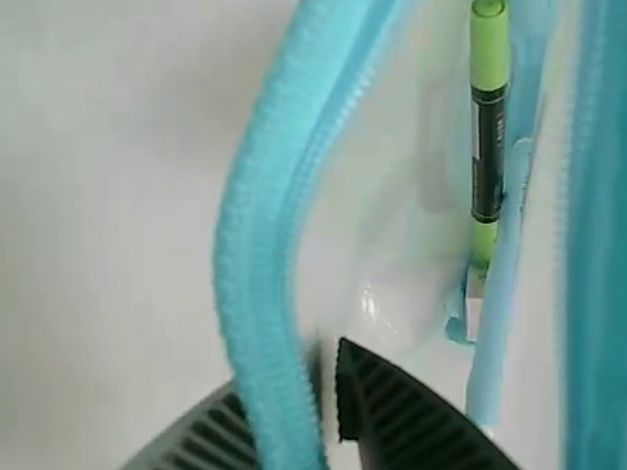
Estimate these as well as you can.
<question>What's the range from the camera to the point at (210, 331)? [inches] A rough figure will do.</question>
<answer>11 inches</answer>
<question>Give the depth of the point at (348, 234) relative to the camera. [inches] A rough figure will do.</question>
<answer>11 inches</answer>
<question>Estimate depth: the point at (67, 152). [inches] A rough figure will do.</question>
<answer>11 inches</answer>
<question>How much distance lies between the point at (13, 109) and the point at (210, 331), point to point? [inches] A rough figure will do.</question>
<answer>5 inches</answer>
